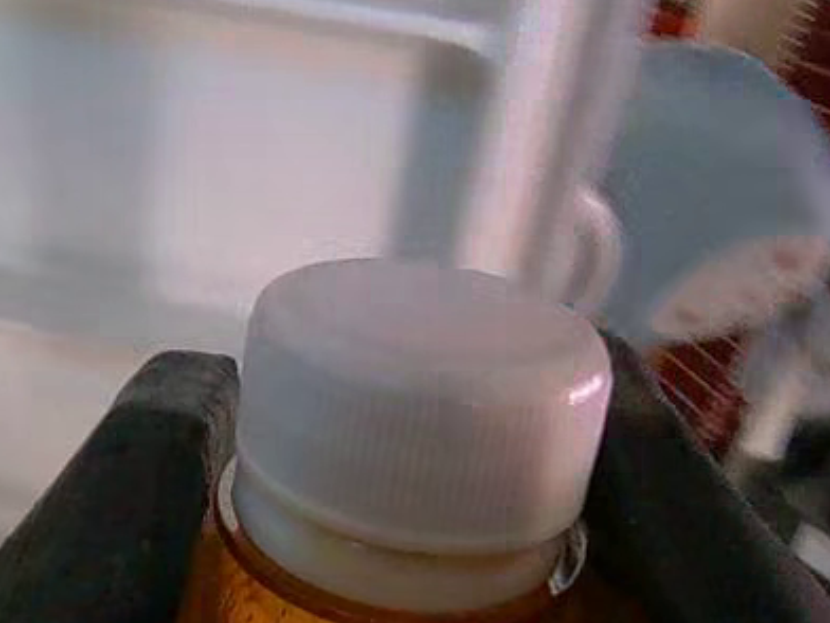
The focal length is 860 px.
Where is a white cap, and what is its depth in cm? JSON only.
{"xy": [422, 416], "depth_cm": 5.9}
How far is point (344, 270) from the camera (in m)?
0.076
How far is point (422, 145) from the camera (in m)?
0.414
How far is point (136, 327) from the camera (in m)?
0.460
